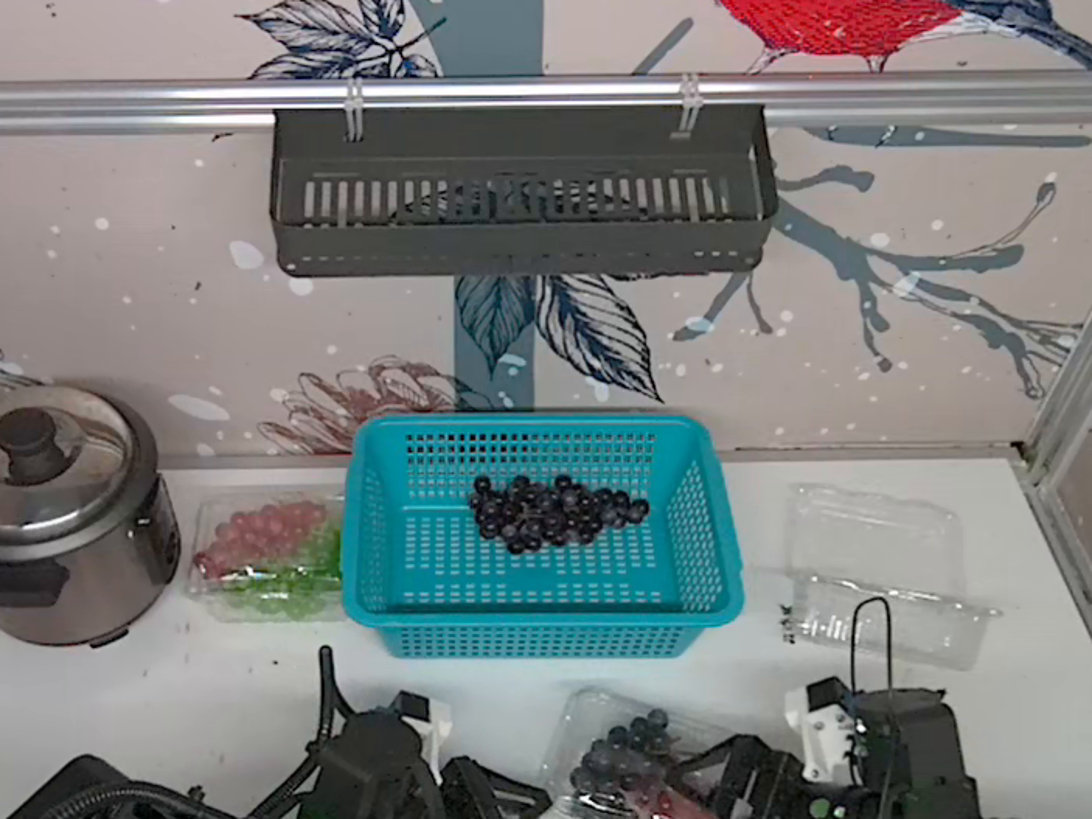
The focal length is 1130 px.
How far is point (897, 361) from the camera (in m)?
1.193
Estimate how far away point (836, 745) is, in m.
0.854
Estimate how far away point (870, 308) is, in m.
1.148
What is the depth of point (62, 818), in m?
0.489
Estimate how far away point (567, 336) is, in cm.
117.6
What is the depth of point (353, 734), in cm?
76.2
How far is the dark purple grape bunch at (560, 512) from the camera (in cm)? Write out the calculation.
Physical span ≈ 18.0 cm
Endpoints: (474, 512), (646, 512)
Apparent span = 646 - 474 = 172 px
Depth = focal length × physical span / apparent span = 1130 × 18.0 / 172 = 118.3 cm
